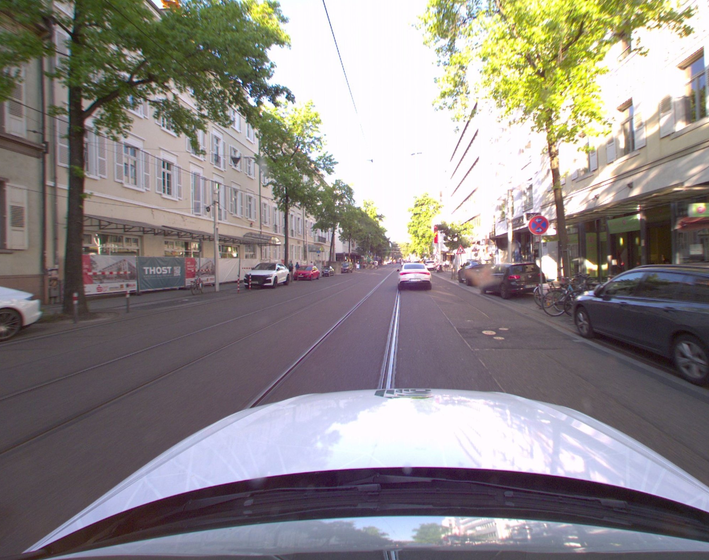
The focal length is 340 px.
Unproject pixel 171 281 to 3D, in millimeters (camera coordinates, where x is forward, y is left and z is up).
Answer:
(21609, 10436, -3)

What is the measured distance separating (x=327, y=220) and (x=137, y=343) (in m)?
38.6

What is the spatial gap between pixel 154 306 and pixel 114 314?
6.98 feet

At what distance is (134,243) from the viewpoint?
20.3 meters

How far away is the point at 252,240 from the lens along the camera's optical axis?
98.7ft

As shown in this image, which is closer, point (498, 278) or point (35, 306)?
point (35, 306)

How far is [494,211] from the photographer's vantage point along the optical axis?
99.8 ft

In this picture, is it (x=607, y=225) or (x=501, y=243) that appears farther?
(x=501, y=243)

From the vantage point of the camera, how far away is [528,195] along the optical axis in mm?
22245

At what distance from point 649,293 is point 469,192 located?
130 ft

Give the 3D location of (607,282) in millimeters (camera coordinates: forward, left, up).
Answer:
(5820, -4705, -53)

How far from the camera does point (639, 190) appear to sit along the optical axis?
437 inches

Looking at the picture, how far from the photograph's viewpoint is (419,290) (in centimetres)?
1733

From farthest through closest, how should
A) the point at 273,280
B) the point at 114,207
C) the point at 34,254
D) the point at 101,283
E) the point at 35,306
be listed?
the point at 273,280 → the point at 114,207 → the point at 101,283 → the point at 34,254 → the point at 35,306

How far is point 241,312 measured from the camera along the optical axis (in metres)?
11.4

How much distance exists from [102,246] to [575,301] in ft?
66.2

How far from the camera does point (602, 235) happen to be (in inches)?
590

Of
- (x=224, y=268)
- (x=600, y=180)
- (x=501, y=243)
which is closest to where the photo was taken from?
(x=600, y=180)

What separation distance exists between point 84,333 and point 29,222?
862 cm

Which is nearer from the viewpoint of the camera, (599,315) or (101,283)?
(599,315)

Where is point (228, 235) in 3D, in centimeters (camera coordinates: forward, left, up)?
(2940, 1003, 369)

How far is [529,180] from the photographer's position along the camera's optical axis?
827 inches

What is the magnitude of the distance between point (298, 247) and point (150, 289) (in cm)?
2789
